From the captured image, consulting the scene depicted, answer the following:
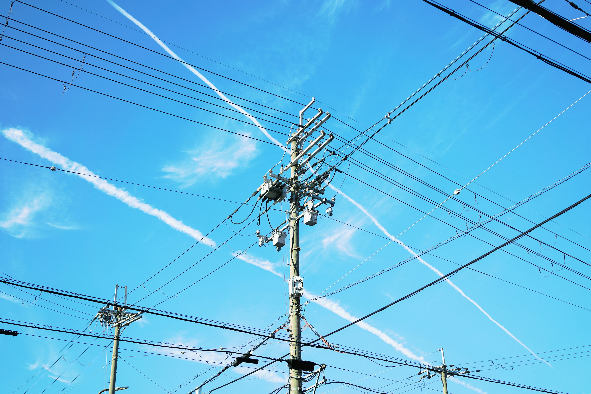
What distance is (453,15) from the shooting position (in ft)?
29.1

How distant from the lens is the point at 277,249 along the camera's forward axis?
59.8 ft

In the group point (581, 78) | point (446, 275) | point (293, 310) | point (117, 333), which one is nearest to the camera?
point (581, 78)

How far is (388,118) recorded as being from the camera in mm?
13750

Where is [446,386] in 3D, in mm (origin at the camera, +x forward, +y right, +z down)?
(31781, 9375, 11780)

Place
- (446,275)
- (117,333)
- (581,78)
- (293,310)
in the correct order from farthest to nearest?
1. (117,333)
2. (293,310)
3. (446,275)
4. (581,78)

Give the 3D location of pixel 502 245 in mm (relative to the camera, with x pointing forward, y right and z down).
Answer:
(12594, 5080, 1197)

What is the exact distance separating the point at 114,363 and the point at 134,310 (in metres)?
14.5

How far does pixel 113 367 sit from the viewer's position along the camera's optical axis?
2573 cm

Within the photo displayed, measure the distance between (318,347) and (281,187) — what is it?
18.3 feet

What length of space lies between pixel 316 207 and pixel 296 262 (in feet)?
6.84

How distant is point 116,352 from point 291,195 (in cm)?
1437

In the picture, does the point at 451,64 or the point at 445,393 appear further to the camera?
the point at 445,393

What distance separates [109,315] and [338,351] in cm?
1534

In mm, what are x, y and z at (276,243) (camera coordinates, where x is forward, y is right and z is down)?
(17891, -669, 1630)

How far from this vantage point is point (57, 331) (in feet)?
45.1

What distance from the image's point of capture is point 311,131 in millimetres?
18500

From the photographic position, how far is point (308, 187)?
714 inches

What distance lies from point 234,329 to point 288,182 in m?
5.43

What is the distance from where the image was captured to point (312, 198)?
18.0m

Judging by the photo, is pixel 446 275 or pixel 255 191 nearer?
pixel 446 275

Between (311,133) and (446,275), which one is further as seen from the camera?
(311,133)

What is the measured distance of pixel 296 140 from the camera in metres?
19.2
